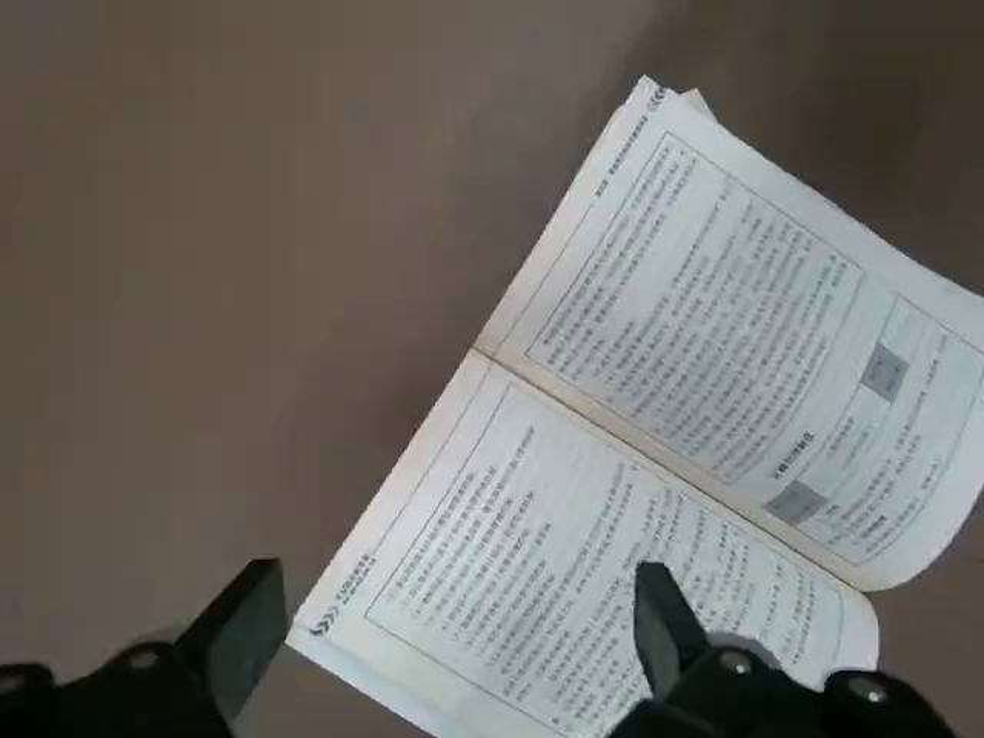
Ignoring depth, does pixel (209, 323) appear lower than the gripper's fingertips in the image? no
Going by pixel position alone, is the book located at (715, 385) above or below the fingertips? above
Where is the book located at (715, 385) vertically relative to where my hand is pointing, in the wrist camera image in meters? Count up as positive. 0.031
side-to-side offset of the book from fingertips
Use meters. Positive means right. 0.109
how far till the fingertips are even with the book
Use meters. 0.127
